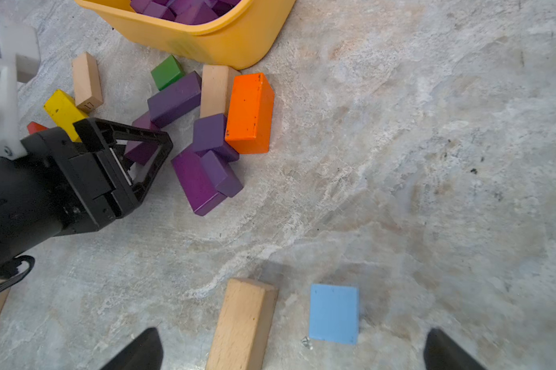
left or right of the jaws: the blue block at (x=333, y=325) Right.
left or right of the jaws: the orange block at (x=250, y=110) Left.
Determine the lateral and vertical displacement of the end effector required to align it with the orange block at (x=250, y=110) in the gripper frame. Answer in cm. Left: 4.6 cm; up: 3.9 cm.
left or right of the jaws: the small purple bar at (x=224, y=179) Left.
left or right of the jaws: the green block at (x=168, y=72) Left.
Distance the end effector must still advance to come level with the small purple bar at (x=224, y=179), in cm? 15.6 cm.
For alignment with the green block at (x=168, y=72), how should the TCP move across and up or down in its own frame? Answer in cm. Left: 15.3 cm; up: 6.3 cm.
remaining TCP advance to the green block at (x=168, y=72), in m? 0.272 m.
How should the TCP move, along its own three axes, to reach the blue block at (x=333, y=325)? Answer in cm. Right: 2.3 cm; down: 7.3 cm; forward: 6.5 cm.
